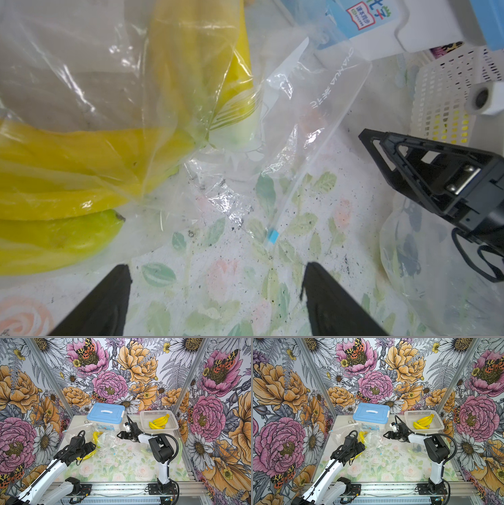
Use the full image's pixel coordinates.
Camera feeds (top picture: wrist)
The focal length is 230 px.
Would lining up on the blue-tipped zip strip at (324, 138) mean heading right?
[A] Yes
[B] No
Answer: A
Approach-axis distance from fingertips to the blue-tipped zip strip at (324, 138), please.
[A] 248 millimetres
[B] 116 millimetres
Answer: A
